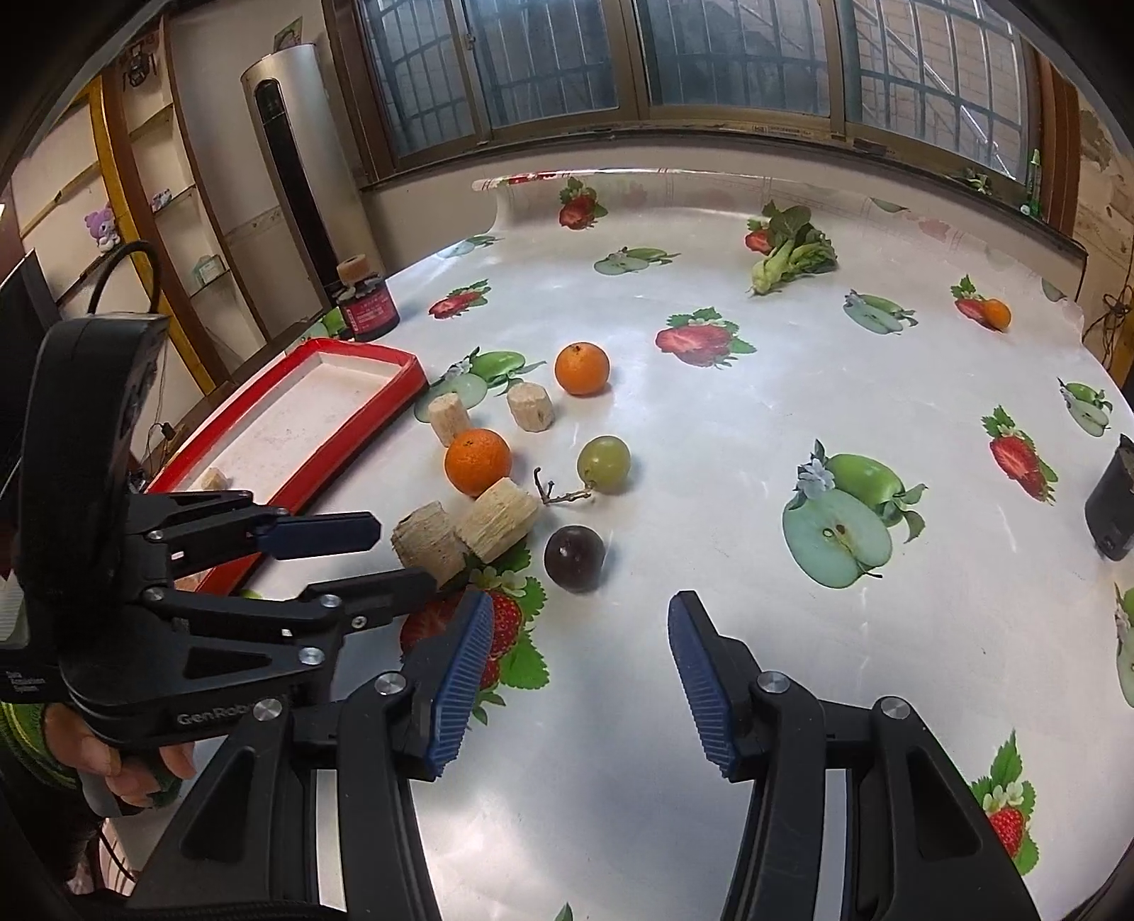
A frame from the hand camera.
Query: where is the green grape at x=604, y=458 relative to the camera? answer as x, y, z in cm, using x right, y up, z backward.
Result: (1.3, 1.4, -20.9)
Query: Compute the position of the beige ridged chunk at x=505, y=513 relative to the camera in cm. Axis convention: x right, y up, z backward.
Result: (-3.3, -1.1, -19.5)
